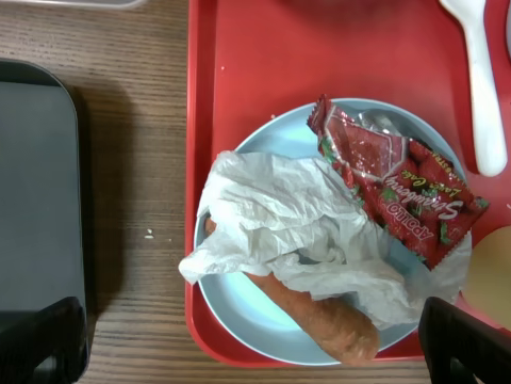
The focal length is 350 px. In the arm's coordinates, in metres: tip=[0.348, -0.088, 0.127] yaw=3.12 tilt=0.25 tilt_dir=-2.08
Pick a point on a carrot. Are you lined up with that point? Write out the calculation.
Carrot: at (335, 324)
Spot straight below the gripper: (233, 219)
Gap right in the image ≈ 0.067 m
Gap up in the image ≈ -0.079 m
Image right, in the arm's axes = (cos(yaw), sin(yaw)) = (cos(3.12), sin(3.12)) = (-1.000, 0.022)
Image up, in the arm's axes = (-sin(yaw), cos(yaw)) = (-0.022, -1.000)
Move = gap right × image right + gap up × image up = 0.067 × (-1.000, 0.022) + (-0.079) × (-0.022, -1.000) = (-0.065, 0.080) m
New position = tip + move = (0.348, -0.088) + (-0.065, 0.080) = (0.283, -0.008) m
Distance to move = √((-0.065)² + 0.080²) = 0.103 m
Lined up (within 0.02 m)? 0.103 ≥ 0.02, so no
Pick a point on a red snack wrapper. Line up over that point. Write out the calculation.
Red snack wrapper: at (416, 198)
Spot straight below the gripper: (233, 219)
Gap right in the image ≈ 0.119 m
Gap up in the image ≈ 0.001 m
Image right, in the arm's axes = (cos(yaw), sin(yaw)) = (cos(3.12), sin(3.12)) = (-1.000, 0.022)
Image up, in the arm's axes = (-sin(yaw), cos(yaw)) = (-0.022, -1.000)
Move = gap right × image right + gap up × image up = 0.119 × (-1.000, 0.022) + 0.001 × (-0.022, -1.000) = (-0.119, 0.002) m
New position = tip + move = (0.348, -0.088) + (-0.119, 0.002) = (0.229, -0.086) m
Distance to move = √((-0.119)² + 0.002²) = 0.119 m
Lined up already (within 0.02 m)? 0.119 ≥ 0.02, so no
